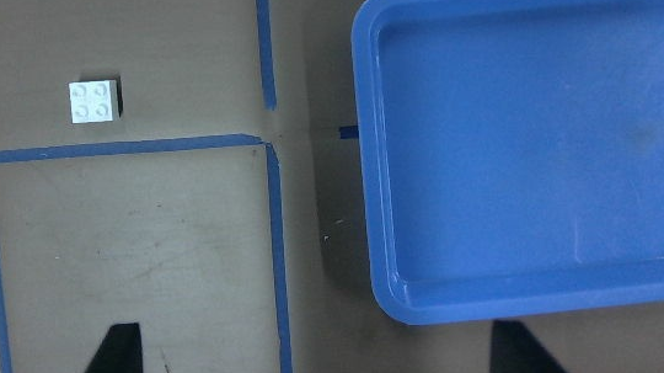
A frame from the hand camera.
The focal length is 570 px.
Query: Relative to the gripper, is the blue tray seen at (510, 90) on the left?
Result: nope
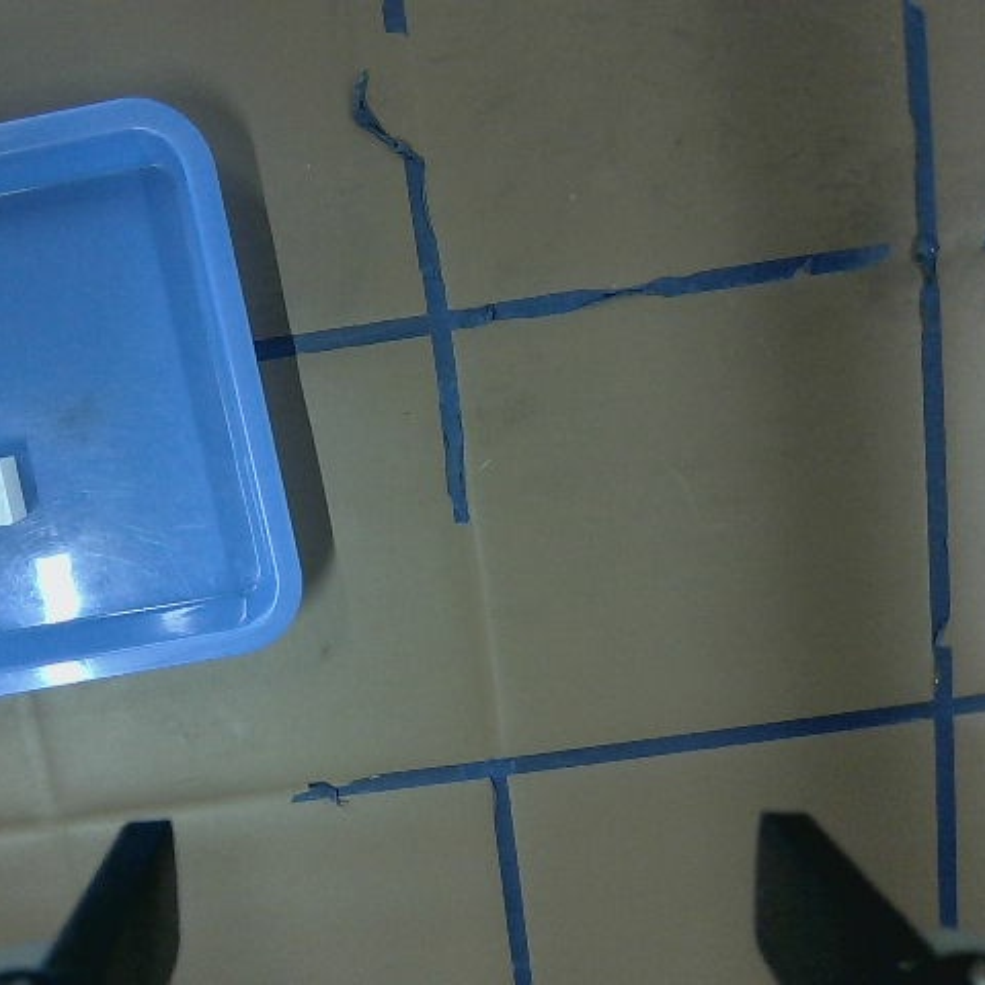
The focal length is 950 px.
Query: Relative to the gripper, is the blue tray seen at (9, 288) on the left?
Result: yep
